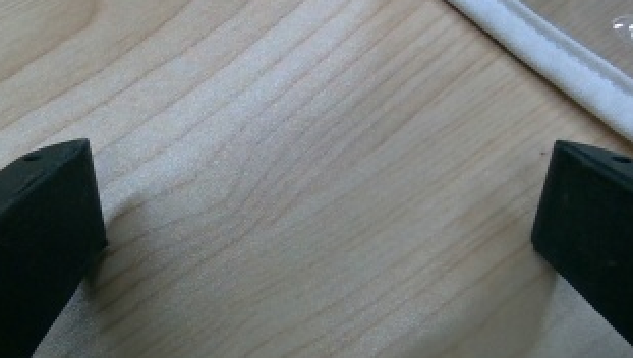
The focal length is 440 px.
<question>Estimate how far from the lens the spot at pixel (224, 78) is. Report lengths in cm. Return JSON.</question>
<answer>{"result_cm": 11.1}</answer>
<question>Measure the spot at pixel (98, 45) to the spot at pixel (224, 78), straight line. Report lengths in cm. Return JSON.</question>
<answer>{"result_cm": 3.5}</answer>
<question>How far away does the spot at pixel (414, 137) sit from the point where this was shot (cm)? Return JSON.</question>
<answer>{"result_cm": 10.9}</answer>
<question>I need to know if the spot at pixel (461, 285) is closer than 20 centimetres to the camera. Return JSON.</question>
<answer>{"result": true}</answer>
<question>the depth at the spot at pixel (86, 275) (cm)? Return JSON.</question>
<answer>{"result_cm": 9.1}</answer>
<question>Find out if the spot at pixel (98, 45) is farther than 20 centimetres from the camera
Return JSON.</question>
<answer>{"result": false}</answer>
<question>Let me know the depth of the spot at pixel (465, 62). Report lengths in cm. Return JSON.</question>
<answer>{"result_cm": 11.8}</answer>
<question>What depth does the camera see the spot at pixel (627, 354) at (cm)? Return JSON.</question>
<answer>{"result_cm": 9.3}</answer>
